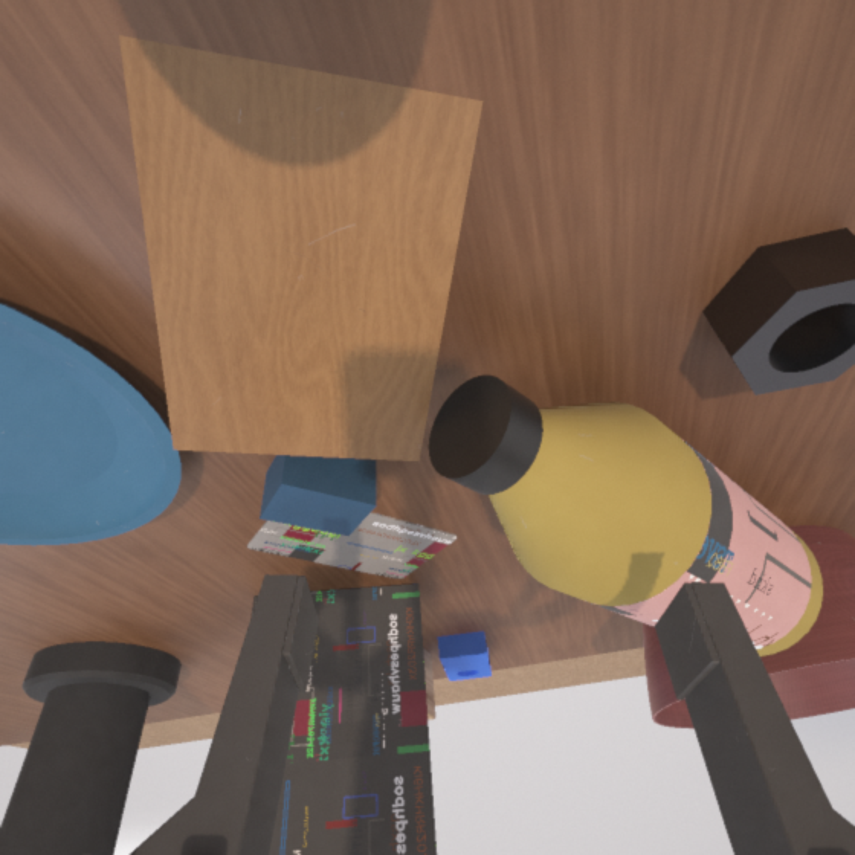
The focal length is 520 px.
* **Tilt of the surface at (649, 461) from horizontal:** 77°
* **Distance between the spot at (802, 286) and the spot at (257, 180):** 13.1 centimetres
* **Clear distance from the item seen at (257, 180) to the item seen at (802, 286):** 8.0 centimetres
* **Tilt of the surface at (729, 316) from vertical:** 0°
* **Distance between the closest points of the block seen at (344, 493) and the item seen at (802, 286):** 12.1 centimetres
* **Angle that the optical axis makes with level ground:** 40°
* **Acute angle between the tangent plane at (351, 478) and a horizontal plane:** 90°
